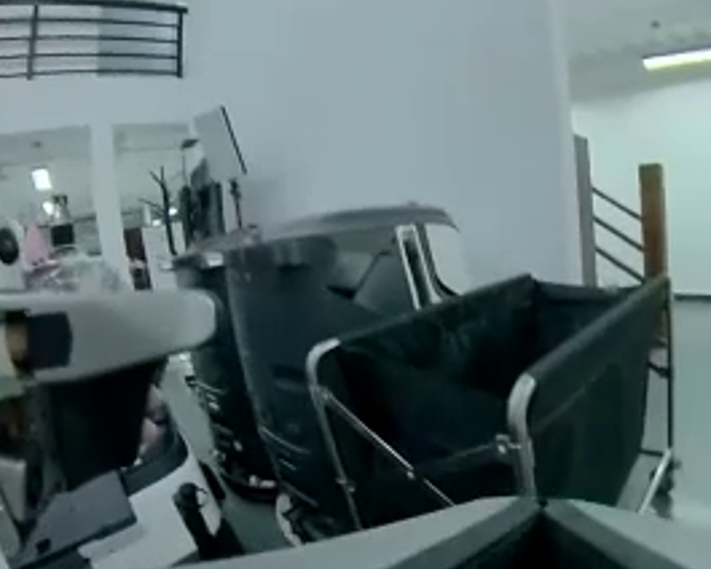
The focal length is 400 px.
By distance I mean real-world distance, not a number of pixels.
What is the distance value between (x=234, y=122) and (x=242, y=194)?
0.460 m

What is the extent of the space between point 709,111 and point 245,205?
376.0 centimetres

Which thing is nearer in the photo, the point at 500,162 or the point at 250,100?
the point at 500,162

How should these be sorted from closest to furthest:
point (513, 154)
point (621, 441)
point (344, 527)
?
1. point (621, 441)
2. point (344, 527)
3. point (513, 154)

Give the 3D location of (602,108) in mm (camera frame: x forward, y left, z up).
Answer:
(3285, -2252, 1806)

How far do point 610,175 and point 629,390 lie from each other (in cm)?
343.7

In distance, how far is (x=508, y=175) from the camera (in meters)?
1.324

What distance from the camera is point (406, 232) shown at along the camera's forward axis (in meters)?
1.108

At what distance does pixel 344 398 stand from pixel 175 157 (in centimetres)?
303.7

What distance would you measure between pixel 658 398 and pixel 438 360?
1.193 m

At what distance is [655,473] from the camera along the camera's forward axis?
0.901m

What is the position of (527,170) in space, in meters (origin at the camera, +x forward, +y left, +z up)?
(1.277, -0.556, 0.401)

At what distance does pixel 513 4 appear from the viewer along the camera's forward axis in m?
1.206

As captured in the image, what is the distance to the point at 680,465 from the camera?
0.981 meters

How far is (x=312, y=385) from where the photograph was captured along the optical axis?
0.846m

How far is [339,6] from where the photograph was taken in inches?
72.61

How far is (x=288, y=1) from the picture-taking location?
2165mm

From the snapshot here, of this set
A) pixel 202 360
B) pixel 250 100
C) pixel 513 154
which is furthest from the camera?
pixel 250 100

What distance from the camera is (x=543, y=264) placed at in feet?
4.217

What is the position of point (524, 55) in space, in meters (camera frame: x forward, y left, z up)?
(1.211, -0.510, 0.803)

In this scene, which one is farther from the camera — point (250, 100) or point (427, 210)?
point (250, 100)

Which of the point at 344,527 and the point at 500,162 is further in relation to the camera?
the point at 500,162

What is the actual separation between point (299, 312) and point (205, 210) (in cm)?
208.0
